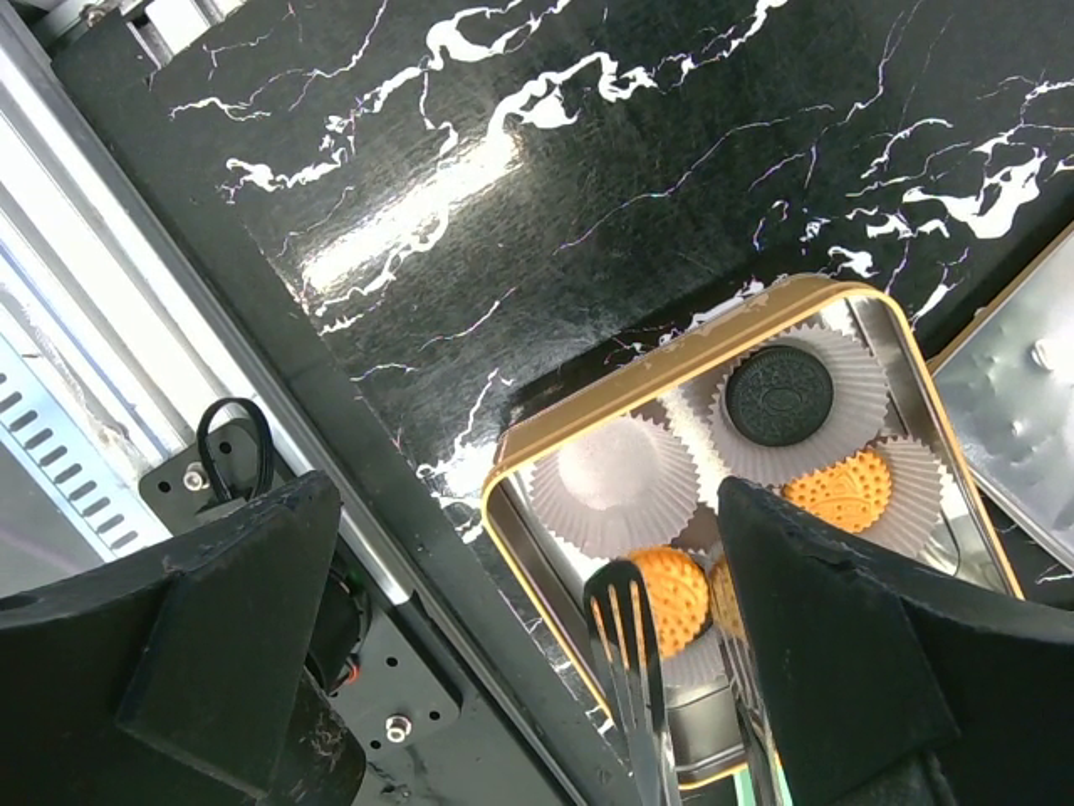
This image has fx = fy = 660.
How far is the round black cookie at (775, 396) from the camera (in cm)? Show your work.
Actual span ≈ 4.7 cm
Edge pixels: (725, 396), (833, 396)
Span in pixels = 833 - 725 = 108 px
Distance = focal length * actual span / span in pixels = 660 * 4.7 / 108 = 28.7 cm
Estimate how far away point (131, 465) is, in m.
0.327
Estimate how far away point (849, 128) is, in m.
0.275
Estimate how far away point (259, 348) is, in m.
0.327
